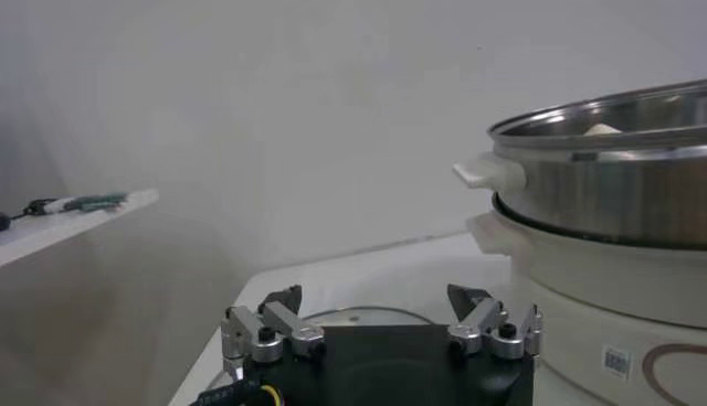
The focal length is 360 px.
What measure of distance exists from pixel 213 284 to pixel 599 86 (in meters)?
0.812

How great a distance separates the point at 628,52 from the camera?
0.616 metres

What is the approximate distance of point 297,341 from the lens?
0.161 metres

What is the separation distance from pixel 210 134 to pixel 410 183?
1.233 ft

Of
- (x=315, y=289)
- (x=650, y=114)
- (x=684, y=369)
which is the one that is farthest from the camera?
(x=315, y=289)

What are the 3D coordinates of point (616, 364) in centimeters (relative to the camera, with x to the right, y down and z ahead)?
(19.0, 11.6, 26.3)

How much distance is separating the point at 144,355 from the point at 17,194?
0.404 meters

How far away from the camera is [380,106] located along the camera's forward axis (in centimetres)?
64.0

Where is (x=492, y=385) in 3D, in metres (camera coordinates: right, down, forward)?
(0.052, 0.069, 0.138)

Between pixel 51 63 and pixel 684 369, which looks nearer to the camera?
pixel 684 369

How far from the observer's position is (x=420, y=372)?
146mm

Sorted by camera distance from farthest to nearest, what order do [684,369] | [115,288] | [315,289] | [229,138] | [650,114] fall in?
[115,288] > [229,138] > [315,289] > [650,114] > [684,369]

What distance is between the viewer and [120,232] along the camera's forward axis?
0.705 meters

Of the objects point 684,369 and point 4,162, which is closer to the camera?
point 684,369

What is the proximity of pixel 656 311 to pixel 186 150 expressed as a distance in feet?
2.253

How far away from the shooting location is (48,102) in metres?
0.640

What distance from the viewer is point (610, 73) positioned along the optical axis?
0.625m

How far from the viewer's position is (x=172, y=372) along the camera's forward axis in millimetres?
790

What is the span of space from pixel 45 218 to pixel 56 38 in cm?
34.1

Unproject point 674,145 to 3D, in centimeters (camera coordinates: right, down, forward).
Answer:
(17.6, -3.4, 19.9)

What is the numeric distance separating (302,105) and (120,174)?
0.367m

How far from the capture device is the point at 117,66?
624 mm

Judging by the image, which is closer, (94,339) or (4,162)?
(4,162)
